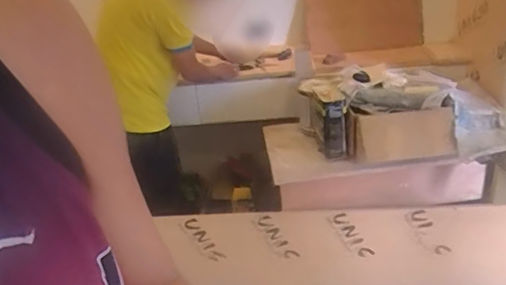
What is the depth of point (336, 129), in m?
1.87
